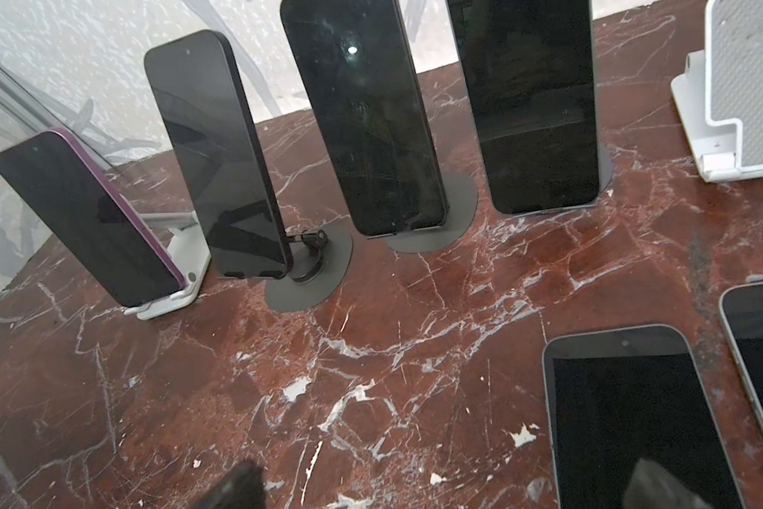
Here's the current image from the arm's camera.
Suppose the image is cut down the middle and the two halves trade places. Would the purple-edged phone at [47, 168] then sit in the left-hand half?
Answer: no
To shove the purple-edged phone at [47, 168] toward the middle of the image, which side of it do you press on, right or left?
Answer: left
